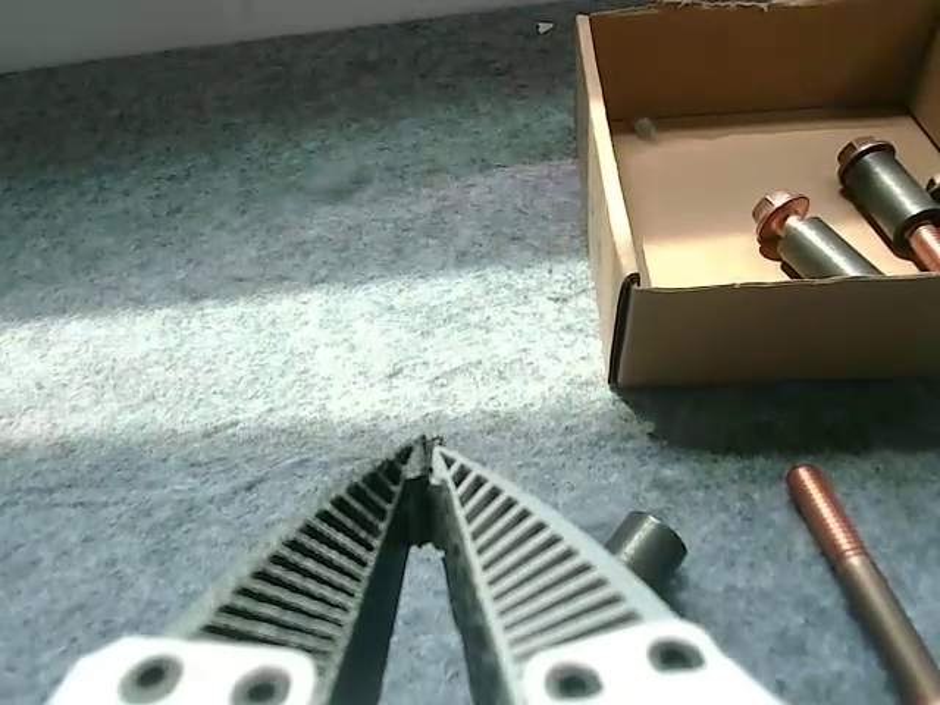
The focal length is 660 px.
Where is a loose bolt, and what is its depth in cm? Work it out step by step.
Pixel: (858, 566)
Edges: (847, 596), (885, 575)
Size in the image = sqrt((885 - 847)^2 + (596 - 575)^2) = 43 px
True size: about 1.0 cm
Depth = focal length * true size / size in the image = 660 * 1.0 / 43 = 15.3 cm
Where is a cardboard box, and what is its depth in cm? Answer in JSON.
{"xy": [764, 332], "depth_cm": 19.3}
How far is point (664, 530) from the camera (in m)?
0.171
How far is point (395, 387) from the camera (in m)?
0.229
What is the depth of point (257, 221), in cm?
29.4
